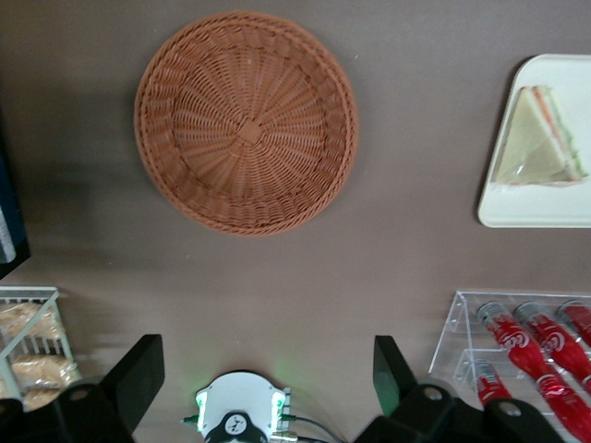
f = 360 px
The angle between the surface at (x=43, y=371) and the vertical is 82°.
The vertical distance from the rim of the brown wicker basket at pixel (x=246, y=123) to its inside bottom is 45 mm.
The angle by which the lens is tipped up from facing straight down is 26°.
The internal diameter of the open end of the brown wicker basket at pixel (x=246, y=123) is 274 mm.
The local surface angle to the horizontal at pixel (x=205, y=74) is 8°.
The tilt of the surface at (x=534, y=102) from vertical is 84°.
